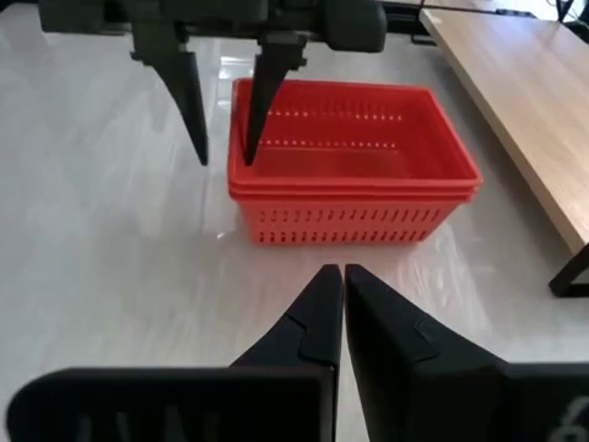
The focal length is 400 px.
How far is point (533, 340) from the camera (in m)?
0.250
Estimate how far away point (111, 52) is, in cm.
43.9
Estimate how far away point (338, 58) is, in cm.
48.4
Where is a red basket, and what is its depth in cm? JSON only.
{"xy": [330, 149], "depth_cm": 35.1}
